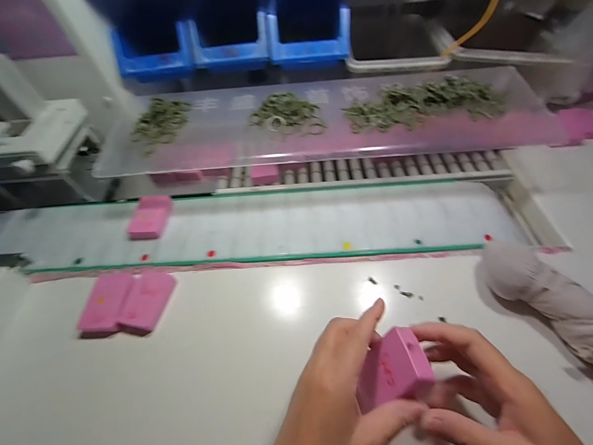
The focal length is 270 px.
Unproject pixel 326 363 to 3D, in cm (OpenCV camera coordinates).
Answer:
(2.4, 11.0, 21.2)

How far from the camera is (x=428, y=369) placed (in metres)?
0.20

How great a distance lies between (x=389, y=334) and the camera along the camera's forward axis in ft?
0.77

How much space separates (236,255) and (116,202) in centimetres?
24.5

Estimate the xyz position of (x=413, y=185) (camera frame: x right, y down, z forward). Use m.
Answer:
(0.186, -0.059, 0.429)

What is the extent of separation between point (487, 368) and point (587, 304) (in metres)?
0.17

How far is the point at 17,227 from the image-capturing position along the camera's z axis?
43.4 centimetres

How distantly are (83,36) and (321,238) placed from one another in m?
0.45

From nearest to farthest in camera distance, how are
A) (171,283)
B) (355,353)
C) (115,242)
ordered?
(355,353), (171,283), (115,242)

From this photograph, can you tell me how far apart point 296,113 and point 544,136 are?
0.44 m

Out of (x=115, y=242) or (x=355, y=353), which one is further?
(x=115, y=242)

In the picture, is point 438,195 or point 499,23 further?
point 499,23

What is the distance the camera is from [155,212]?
0.41m

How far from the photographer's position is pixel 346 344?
218 millimetres

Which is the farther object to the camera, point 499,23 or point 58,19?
point 499,23

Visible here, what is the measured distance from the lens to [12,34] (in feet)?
1.31

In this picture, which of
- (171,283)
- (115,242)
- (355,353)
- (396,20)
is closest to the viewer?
(355,353)

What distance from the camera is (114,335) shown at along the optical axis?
1.080 ft

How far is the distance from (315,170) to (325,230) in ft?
0.43

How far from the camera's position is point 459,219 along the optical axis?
1.264 feet

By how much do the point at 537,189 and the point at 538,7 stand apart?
0.952 feet

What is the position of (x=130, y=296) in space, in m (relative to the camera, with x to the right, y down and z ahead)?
(-0.208, 0.093, 0.341)

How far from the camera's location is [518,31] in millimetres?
473
